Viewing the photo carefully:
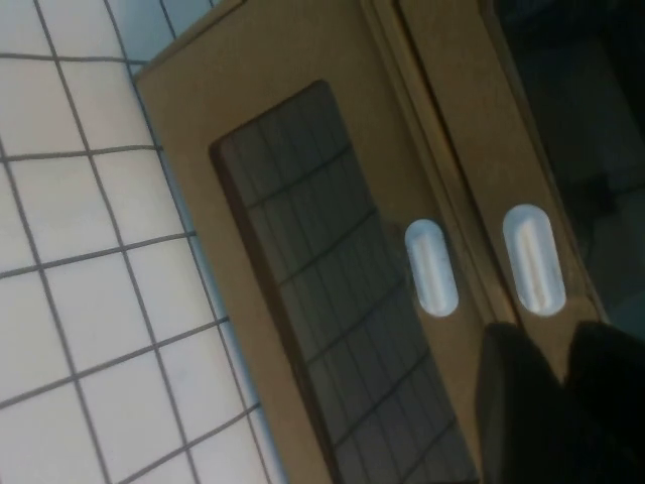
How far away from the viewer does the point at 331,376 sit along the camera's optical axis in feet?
0.977

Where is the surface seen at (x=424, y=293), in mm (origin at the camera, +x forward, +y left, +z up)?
(251, -46, -19)

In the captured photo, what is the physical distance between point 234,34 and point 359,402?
0.595 feet

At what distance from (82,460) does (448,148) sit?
196 mm

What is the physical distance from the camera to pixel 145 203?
31.8cm

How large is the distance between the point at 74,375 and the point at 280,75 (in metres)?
0.159

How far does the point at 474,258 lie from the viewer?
0.784 feet

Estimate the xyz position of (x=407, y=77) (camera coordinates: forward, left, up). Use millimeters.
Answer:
(236, -36, 67)

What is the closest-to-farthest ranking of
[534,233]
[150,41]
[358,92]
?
[534,233] → [358,92] → [150,41]

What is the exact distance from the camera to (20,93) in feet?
0.944

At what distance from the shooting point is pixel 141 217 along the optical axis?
313 mm

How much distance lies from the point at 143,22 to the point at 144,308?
6.77 inches

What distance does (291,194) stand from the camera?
288 mm

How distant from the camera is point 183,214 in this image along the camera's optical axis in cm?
33.4

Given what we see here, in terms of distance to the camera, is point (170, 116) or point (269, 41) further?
point (170, 116)

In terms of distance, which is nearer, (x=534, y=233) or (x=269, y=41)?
(x=534, y=233)

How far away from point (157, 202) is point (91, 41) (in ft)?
0.303

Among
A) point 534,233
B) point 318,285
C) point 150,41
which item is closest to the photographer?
point 534,233

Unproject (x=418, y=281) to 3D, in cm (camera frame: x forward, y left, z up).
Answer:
(25.3, -4.3, -1.4)

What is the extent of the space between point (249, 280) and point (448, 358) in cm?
11.1

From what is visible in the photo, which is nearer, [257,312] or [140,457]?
[140,457]

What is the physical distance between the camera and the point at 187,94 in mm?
307

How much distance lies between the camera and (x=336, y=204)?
0.275 metres
